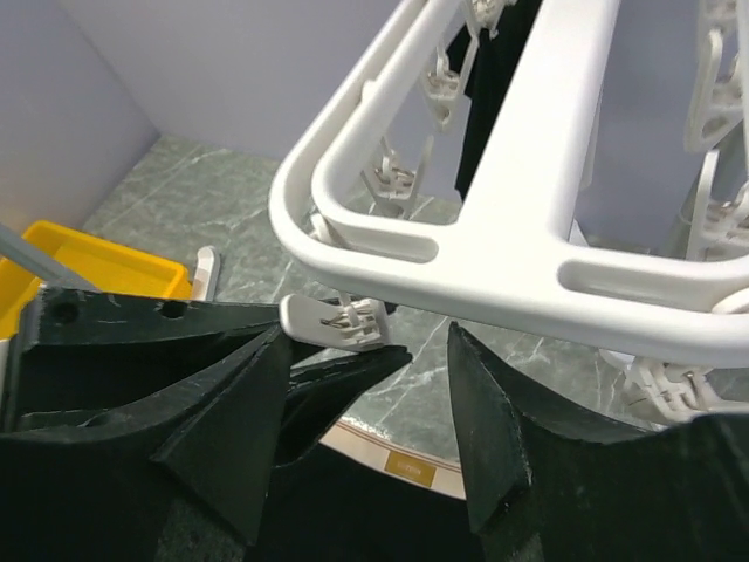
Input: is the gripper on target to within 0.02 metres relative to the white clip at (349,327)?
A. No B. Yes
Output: B.
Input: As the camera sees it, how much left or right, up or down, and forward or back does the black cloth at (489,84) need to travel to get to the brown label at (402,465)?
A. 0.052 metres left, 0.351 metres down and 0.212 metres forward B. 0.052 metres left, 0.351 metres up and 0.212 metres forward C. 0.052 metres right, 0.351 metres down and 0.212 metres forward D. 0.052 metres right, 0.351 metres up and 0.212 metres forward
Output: A.
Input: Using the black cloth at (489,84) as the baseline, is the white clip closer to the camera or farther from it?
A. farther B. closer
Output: B.
